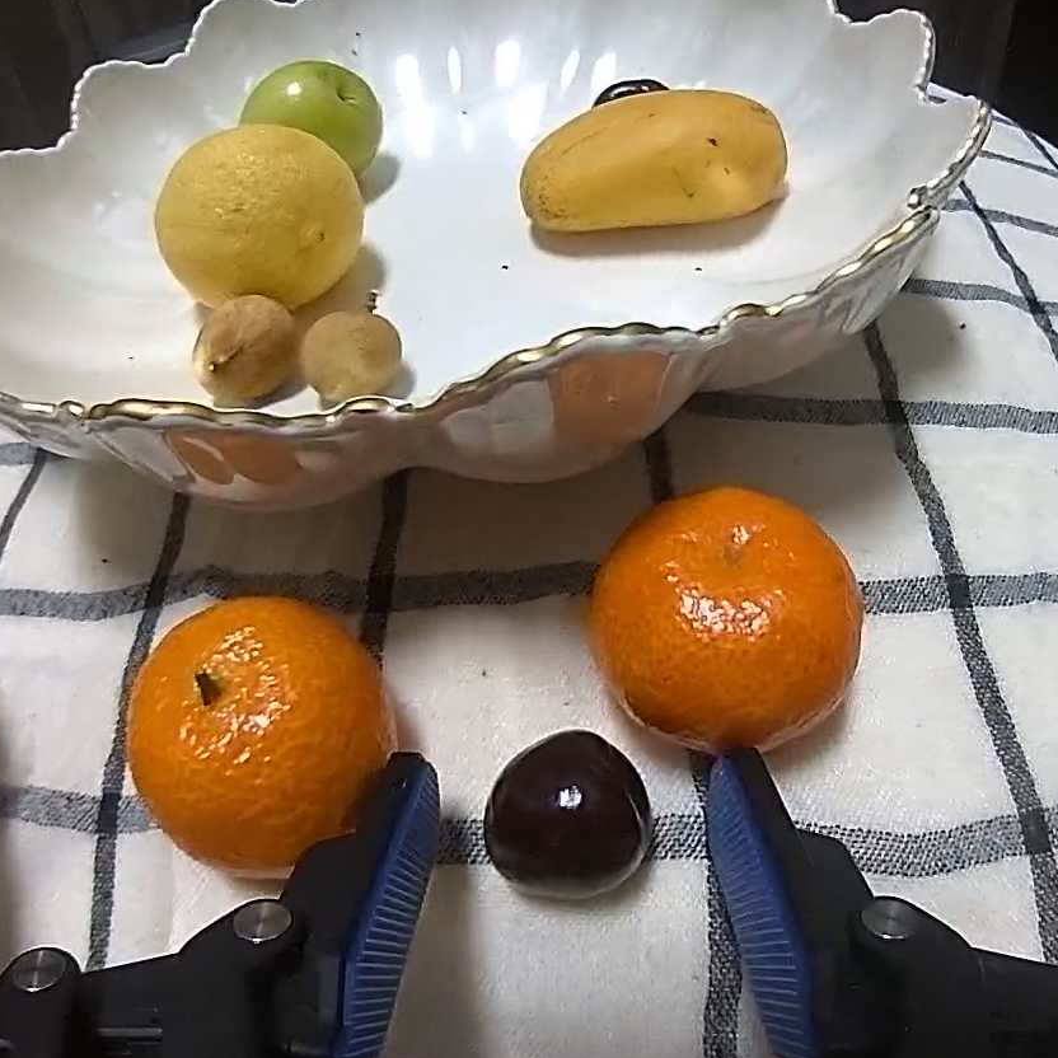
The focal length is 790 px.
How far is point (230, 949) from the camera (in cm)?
6.9
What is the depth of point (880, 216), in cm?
15.7
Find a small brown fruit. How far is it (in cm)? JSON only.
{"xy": [244, 352], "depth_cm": 16.8}
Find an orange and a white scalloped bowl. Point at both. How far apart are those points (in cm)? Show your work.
Orange: pixel (725, 616), depth ~ 11.6 cm
White scalloped bowl: pixel (548, 352), depth ~ 9.7 cm
Difference across the image ~ 4.3 cm
Depth difference = 11.6 - 9.7 = 1.9 cm
Straight-line distance = sqrt(difference across the image**2 + depth difference**2) = sqrt(4.3**2 + 1.9**2) = 4.7 cm
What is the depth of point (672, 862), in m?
0.127
